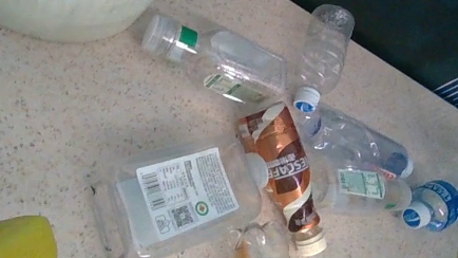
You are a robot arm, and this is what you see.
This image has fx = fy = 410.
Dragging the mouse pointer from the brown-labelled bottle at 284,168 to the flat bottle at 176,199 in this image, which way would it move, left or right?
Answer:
Left.
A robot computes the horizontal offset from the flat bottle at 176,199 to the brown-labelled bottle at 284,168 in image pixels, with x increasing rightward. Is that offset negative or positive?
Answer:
Positive.
